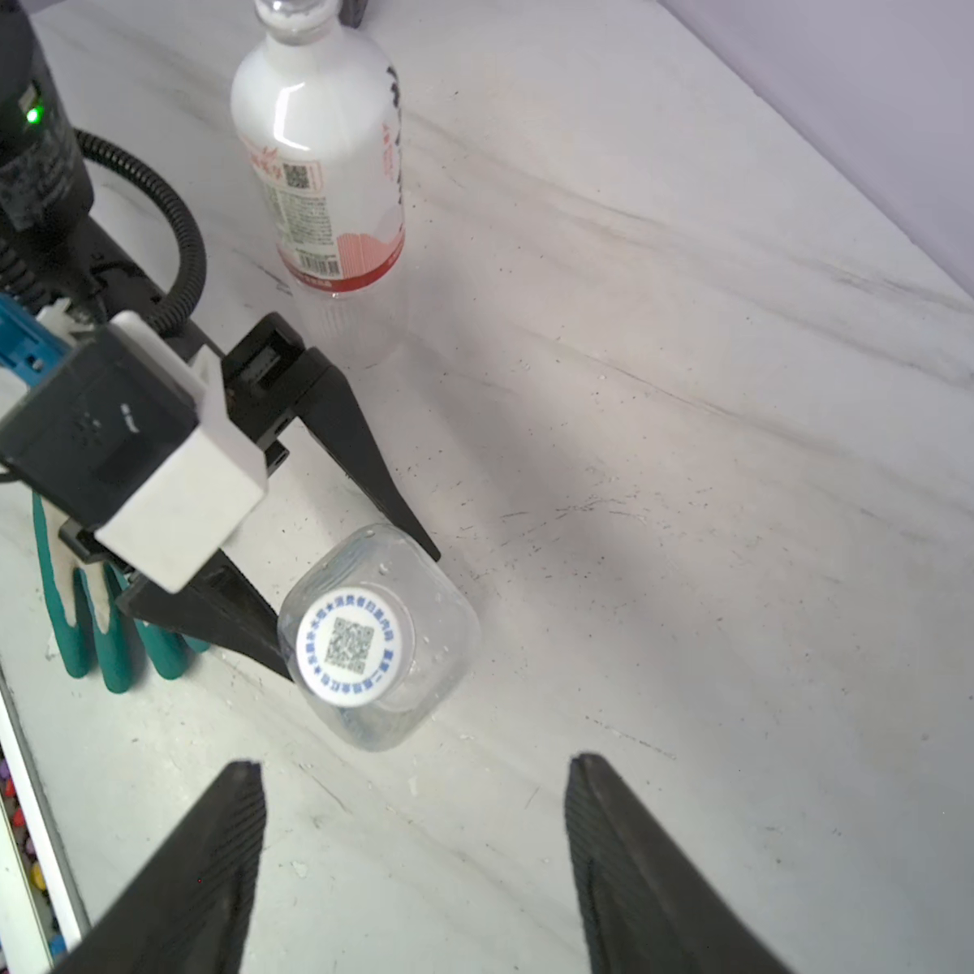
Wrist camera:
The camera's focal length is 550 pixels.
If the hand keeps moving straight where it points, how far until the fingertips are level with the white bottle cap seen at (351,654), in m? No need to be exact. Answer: 0.05
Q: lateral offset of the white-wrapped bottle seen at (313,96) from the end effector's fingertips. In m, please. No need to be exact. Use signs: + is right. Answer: -0.04
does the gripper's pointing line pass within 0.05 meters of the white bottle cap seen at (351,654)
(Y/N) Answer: Y.
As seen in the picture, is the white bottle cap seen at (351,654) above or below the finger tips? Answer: Above.
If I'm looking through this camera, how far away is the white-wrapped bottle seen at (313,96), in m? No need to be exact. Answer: 0.22
